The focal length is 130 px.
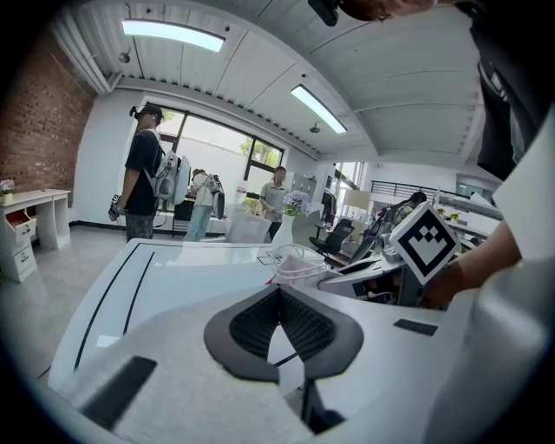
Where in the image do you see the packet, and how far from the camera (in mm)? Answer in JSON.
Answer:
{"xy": [298, 260], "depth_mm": 228}

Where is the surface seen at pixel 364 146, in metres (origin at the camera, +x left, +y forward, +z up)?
(-2.179, 2.676, 1.840)

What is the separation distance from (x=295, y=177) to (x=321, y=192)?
5.422 ft

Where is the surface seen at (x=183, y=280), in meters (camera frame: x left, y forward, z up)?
(0.255, 0.295, -0.166)

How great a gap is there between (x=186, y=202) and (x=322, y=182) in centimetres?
409.8

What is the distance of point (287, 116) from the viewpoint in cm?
239.9

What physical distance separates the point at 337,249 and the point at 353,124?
2.516m

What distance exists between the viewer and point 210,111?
2.067 meters

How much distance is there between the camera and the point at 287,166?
11.387ft

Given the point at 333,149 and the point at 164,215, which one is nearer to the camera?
the point at 164,215

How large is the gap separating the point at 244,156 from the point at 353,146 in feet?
9.169

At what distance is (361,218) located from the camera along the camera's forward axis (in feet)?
14.534

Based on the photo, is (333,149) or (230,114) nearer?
(230,114)

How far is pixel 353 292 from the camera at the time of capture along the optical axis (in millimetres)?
154

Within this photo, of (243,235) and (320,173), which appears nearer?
(243,235)

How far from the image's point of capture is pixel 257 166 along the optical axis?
3.269 m

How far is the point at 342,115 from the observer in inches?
74.93

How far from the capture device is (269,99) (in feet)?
6.312
